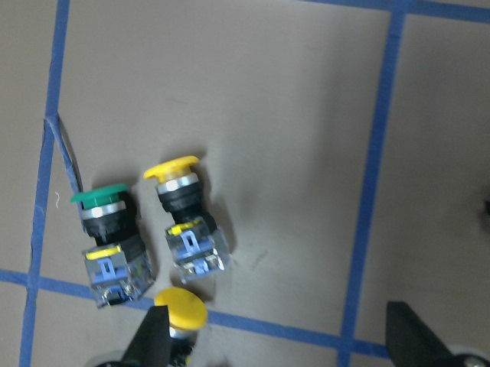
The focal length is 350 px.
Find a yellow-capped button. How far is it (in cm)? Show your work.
Location: (187, 313)
Edge pixels: (167, 288), (198, 329)
Size in pixels = √((198 - 167)² + (329 - 288)²) = 51 px
Physical size ≈ 3.6 cm
Distance = focal length · physical size / size in pixels = 350 · 3.6 / 51 = 24.7 cm
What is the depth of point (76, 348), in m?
0.28
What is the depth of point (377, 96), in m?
0.24
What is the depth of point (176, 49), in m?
0.26
